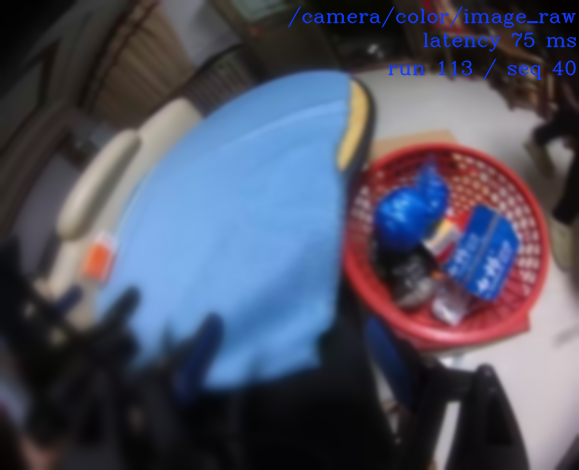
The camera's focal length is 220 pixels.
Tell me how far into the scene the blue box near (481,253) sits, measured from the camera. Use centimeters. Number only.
17.1
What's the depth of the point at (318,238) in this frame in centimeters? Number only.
18.0
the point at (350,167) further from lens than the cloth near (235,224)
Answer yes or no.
no
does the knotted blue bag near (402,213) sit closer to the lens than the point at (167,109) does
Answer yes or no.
yes
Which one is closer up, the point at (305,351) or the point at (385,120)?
point at (305,351)
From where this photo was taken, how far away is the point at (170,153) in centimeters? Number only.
68.7
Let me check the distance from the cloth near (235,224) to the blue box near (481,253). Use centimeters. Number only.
27.2
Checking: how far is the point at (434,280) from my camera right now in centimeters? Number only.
23.4
